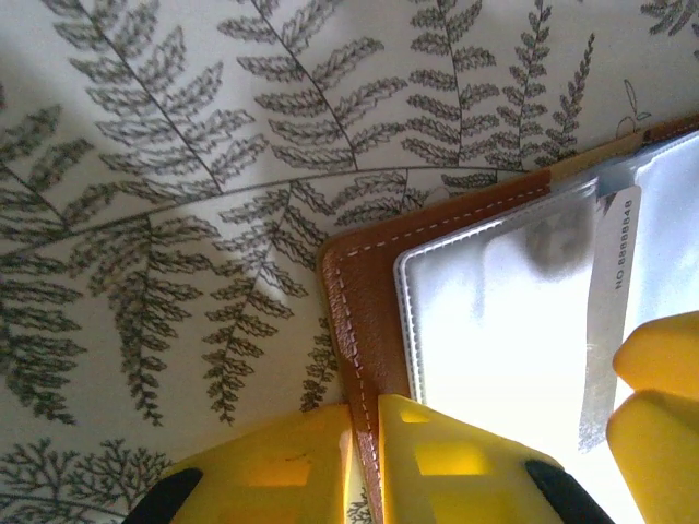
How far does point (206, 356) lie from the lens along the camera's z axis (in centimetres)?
7.3

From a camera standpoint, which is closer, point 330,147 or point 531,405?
point 330,147

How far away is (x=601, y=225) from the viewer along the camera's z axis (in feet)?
0.357

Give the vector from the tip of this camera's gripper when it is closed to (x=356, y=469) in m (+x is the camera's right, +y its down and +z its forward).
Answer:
(-0.001, 0.013, 0.004)

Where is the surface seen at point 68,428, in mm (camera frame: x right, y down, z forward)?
(-44, 26, 65)

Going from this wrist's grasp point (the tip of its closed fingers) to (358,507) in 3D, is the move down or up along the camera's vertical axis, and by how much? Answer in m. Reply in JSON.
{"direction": "down", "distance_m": 0.026}

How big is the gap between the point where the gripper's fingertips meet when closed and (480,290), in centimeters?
3.8

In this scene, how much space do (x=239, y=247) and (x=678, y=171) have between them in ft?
0.430

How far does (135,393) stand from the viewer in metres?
0.069

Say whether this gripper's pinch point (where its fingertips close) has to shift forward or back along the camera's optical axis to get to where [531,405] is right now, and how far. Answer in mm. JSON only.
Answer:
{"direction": "forward", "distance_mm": 21}

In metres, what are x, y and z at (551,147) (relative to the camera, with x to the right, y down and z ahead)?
(0.048, -0.028, 0.103)

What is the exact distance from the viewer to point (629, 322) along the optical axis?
0.433 feet

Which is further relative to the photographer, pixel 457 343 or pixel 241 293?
pixel 457 343

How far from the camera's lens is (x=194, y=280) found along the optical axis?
0.069 m

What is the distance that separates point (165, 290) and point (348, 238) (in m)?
0.033

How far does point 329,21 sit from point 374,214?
0.034 metres

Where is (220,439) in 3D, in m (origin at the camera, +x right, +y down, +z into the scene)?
(-0.025, 0.033, 0.079)

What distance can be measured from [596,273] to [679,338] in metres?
0.025

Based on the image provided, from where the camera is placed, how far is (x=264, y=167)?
70mm

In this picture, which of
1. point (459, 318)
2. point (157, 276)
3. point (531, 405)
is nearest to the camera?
point (157, 276)

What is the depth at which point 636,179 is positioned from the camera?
114 millimetres

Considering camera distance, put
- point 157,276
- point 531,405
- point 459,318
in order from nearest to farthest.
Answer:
point 157,276 < point 459,318 < point 531,405

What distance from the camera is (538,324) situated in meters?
0.106

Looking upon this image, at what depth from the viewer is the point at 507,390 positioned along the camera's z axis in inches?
4.24

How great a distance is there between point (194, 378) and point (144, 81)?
4.8cm

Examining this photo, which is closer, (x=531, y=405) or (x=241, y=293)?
(x=241, y=293)

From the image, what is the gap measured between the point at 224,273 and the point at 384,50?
0.048 meters
